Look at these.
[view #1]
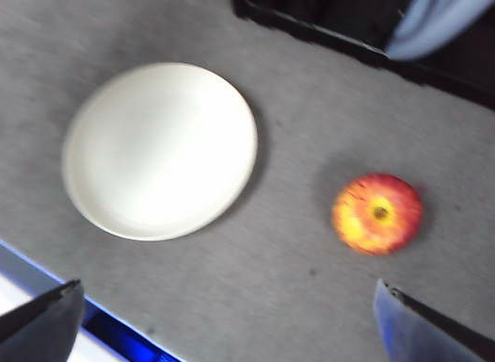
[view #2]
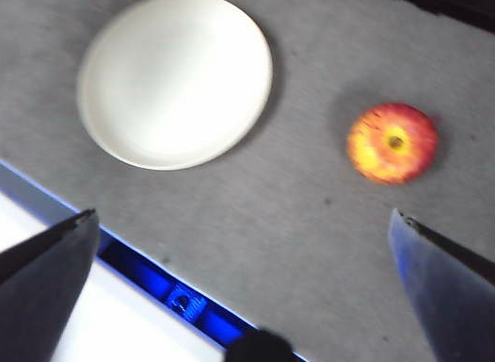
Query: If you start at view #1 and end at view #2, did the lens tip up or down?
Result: Down
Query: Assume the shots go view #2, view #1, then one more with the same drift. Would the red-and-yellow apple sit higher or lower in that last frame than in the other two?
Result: Lower
